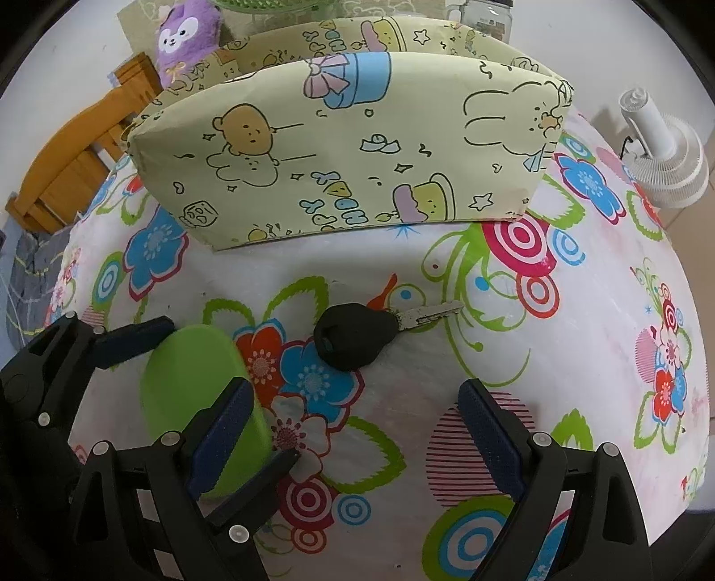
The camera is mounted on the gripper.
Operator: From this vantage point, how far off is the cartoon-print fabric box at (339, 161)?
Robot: 10.0 centimeters.
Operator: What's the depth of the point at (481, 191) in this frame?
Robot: 11.7 centimeters.
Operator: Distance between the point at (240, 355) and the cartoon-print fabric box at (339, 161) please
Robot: 10.2 centimeters.
